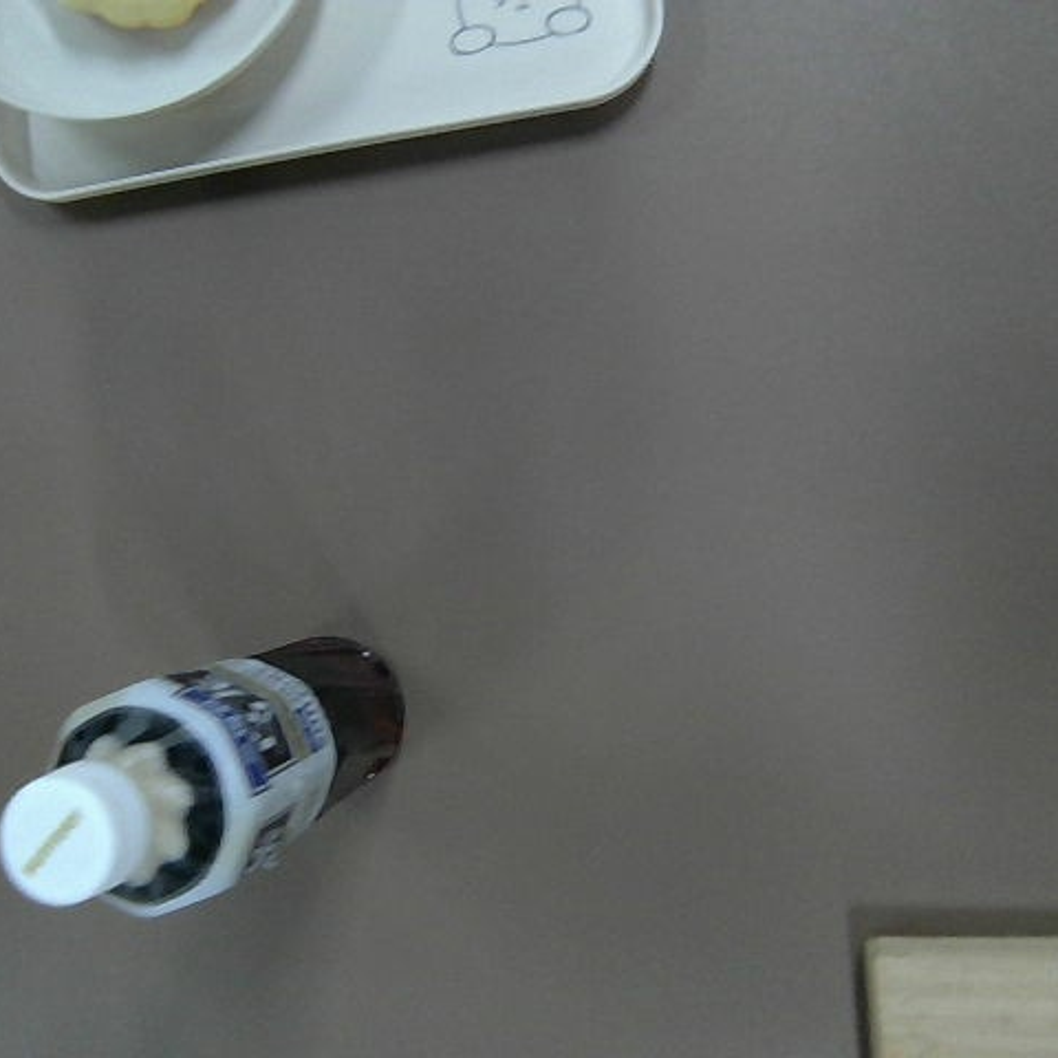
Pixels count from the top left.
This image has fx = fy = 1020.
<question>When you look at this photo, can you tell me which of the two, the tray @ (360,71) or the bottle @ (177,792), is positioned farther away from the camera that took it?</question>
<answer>I think the tray.</answer>
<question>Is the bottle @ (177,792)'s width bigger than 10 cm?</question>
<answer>No.</answer>
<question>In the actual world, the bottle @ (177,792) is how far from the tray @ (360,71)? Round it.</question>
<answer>Estimated: 31 cm.</answer>
